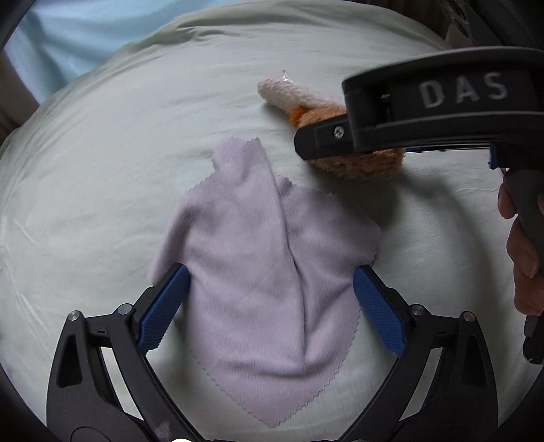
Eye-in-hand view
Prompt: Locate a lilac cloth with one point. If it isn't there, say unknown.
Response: (265, 272)

